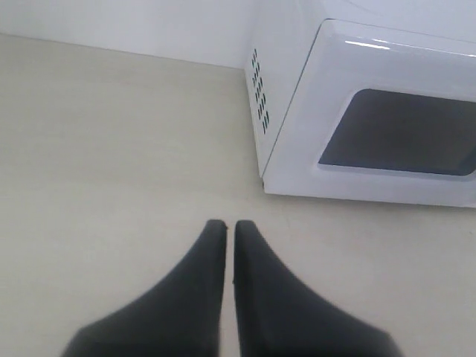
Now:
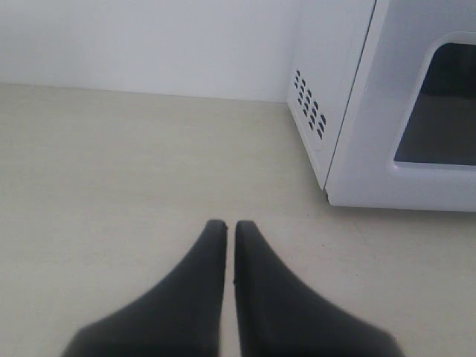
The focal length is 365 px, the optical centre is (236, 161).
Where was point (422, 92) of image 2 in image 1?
[343, 120]
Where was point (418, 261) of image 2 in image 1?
[324, 241]
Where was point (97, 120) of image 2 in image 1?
[59, 84]
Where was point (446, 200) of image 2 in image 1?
[356, 192]
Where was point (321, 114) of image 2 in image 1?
[266, 111]
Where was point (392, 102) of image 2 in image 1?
[318, 126]
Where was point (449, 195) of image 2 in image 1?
[359, 189]
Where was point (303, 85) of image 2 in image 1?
[257, 68]
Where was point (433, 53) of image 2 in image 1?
[354, 94]
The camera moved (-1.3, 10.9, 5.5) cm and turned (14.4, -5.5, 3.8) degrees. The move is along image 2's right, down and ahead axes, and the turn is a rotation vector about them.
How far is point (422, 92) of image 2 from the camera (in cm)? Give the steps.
In image 1: (343, 120)
Lens distortion: small
Without the rotation = (343, 120) rotated by (-14.4, 5.5, -3.8) degrees = (383, 204)
Parallax in y = 204 − 92 = 112 px
Pixels from centre = 204 − 161 = 43 px
Depth = (focal length × move down − pixels from centre × move ahead) ÷ parallax = (365 × 10.9 − 43 × 5.5) ÷ 112 = (3978.5 − 236.5) ÷ 112 = 3742 ÷ 112 = 33.4 cm
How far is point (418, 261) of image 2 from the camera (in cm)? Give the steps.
In image 1: (324, 241)
Lens distortion: small
Without the rotation = (324, 241) rotated by (-14.4, 5.5, -3.8) degrees = (382, 341)
Parallax in y = 341 − 261 = 80 px
Pixels from centre = 341 − 161 = 180 px
Depth = (focal length × move down − pixels from centre × move ahead) ÷ parallax = (365 × 10.9 − 180 × 5.5) ÷ 80 = (3978.5 − 990) ÷ 80 = 2988.5 ÷ 80 = 37.4 cm
